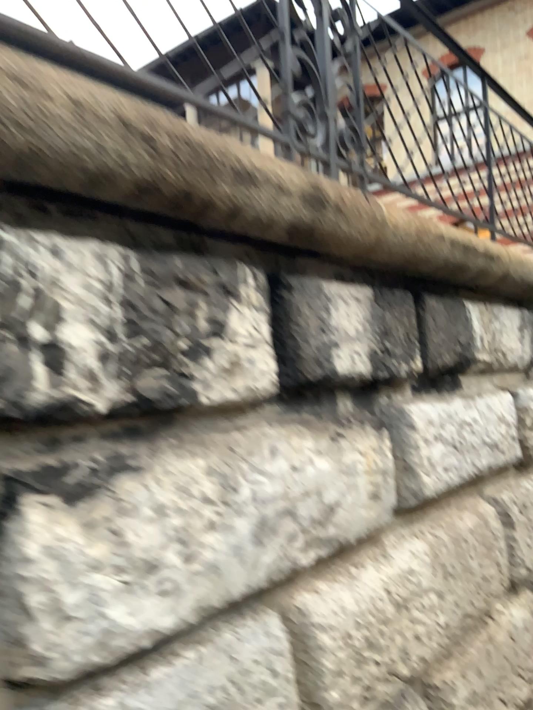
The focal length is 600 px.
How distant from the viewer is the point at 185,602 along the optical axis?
3.91ft

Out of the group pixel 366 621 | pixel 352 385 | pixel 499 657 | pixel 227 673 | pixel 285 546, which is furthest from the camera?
pixel 499 657

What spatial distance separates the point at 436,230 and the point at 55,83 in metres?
1.46

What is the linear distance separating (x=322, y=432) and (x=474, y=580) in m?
1.06

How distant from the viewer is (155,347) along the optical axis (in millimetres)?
1218

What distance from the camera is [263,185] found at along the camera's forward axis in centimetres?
136

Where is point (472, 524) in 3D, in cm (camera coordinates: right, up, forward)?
(78, -67, 226)

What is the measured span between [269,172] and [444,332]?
1288mm

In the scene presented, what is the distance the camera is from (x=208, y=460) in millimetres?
1291

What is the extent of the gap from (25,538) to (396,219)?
140cm

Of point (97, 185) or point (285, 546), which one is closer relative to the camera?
point (97, 185)

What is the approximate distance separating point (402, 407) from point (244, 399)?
0.78 m

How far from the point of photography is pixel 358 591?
1.61 metres

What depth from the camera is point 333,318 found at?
1.75 metres

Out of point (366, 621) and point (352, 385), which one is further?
point (352, 385)

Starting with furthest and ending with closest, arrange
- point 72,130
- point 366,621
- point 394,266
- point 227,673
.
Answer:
point 394,266, point 366,621, point 227,673, point 72,130

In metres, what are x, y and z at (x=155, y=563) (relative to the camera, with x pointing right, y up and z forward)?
(-0.21, -0.41, 1.13)

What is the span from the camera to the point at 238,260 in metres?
1.47

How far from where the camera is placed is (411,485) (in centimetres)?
202

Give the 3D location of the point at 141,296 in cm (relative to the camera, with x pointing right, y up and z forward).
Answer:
(-25, 10, 119)

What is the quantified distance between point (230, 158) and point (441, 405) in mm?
1356

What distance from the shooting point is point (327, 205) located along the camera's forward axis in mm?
1557
